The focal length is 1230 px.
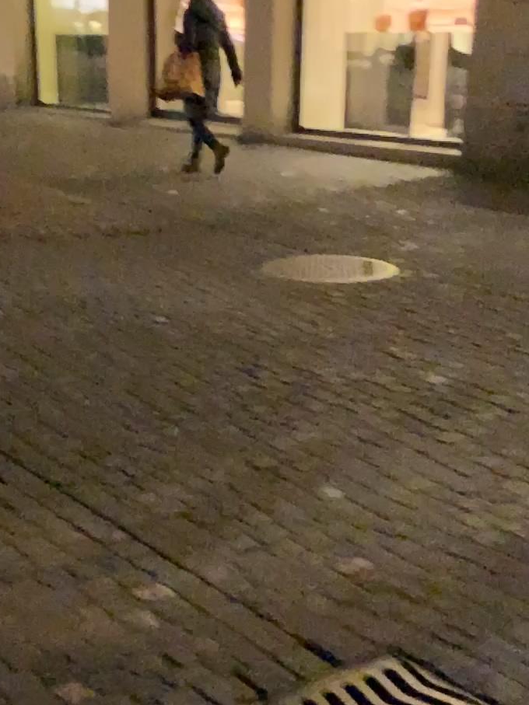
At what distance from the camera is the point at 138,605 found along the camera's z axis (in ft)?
9.19

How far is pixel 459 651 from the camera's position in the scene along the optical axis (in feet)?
8.73

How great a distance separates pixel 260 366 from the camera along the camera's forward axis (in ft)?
15.1

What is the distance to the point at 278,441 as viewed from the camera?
386cm

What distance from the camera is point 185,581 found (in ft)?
9.62

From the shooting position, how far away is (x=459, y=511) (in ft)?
11.0
